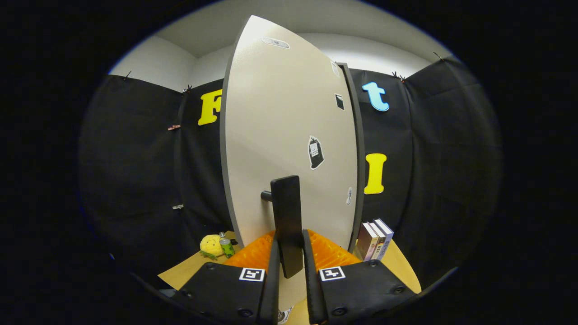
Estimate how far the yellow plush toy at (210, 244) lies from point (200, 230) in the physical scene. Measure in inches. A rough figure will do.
I get 16 in.

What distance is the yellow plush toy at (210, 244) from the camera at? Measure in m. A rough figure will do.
0.55 m from the camera.

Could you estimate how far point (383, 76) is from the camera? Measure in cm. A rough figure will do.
The depth is 73 cm.

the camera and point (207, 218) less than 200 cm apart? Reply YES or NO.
YES.

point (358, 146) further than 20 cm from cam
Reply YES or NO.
YES.

